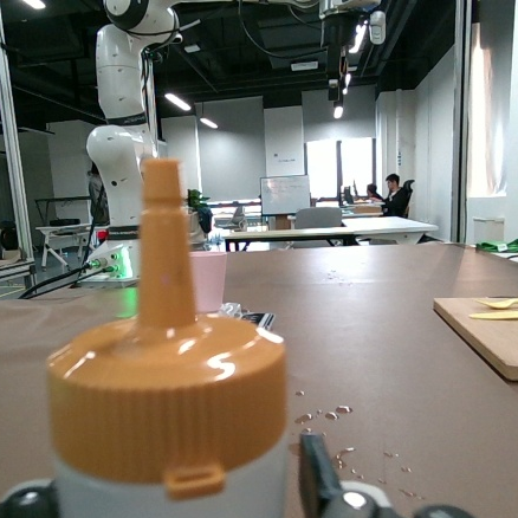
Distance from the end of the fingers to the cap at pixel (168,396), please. That's about 99 mm.
